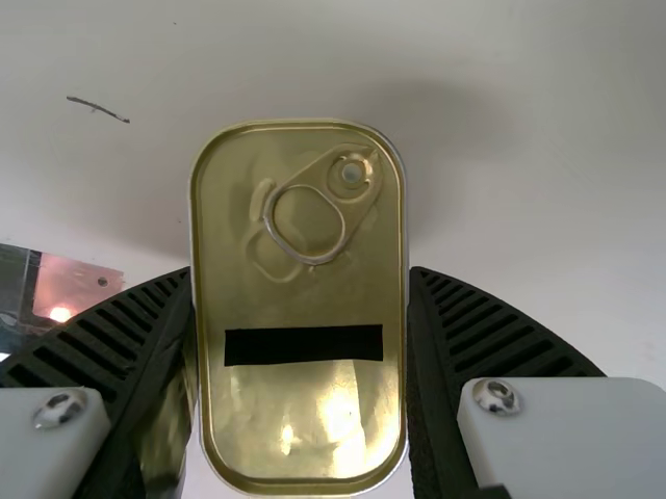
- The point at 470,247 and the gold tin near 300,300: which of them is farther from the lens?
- the point at 470,247
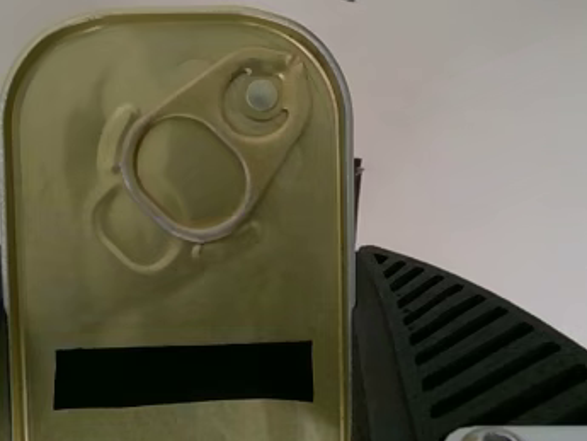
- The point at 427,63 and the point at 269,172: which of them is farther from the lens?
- the point at 427,63
